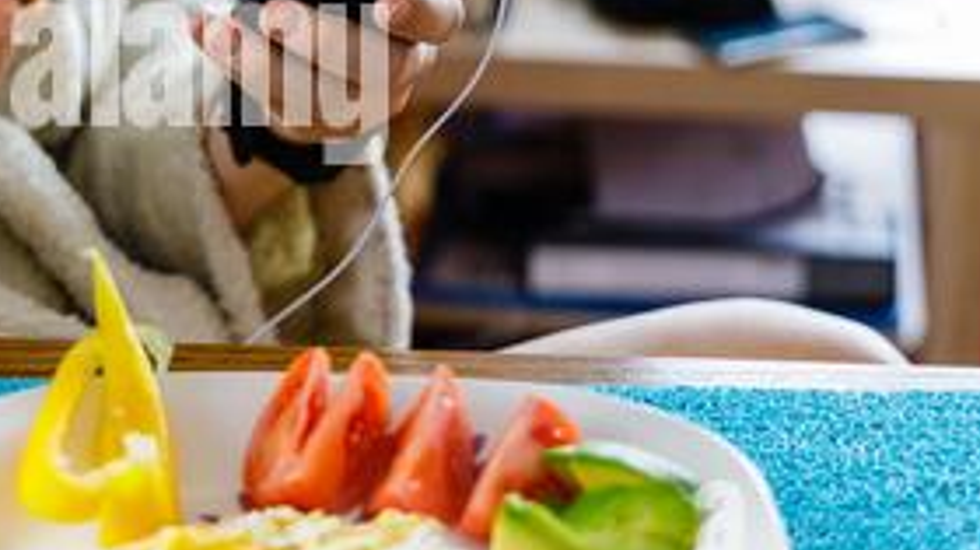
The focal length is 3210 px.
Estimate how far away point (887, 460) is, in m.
0.996
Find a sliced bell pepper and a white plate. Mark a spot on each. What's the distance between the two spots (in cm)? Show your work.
Sliced bell pepper: pixel (117, 443), depth ≈ 97.8 cm
White plate: pixel (211, 415), depth ≈ 99.3 cm
Gap across the image ≈ 3.0 cm
Depth gap = 99.3 - 97.8 = 1.5 cm
Total distance = √(gap across the image² + depth gap²) = √(3.0² + 1.5²) = 3.4 cm
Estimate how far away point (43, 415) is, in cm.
97.8
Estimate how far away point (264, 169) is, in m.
1.191
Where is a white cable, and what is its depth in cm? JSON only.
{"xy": [439, 120], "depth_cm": 114.3}
